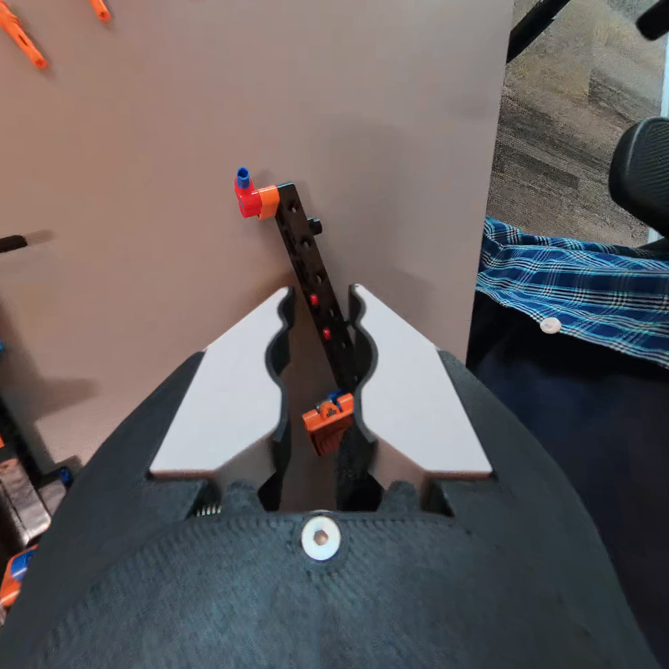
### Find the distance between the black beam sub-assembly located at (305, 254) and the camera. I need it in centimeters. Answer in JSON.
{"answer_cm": 13.1}

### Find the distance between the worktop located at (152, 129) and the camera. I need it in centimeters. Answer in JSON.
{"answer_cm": 13.3}

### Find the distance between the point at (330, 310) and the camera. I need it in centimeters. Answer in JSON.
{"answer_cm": 13.9}

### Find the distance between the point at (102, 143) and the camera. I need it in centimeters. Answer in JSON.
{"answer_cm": 12.7}

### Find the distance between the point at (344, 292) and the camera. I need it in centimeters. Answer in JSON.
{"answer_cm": 16.3}

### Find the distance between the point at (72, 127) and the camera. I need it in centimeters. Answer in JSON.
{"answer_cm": 12.4}

